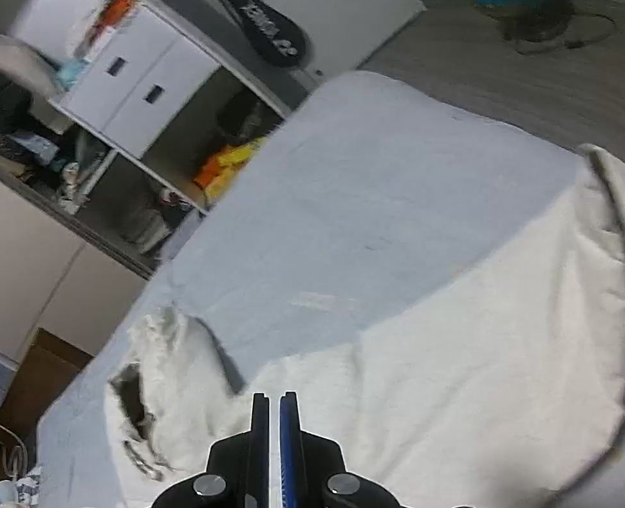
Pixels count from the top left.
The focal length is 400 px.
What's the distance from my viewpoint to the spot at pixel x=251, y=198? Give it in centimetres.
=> 81.9
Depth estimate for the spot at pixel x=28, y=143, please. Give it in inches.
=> 50.8
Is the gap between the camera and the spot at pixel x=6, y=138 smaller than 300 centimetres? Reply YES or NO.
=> YES
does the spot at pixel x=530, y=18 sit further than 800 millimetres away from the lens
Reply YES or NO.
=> YES
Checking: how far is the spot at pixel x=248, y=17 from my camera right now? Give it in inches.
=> 67.1
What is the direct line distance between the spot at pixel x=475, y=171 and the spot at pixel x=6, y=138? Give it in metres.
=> 1.677
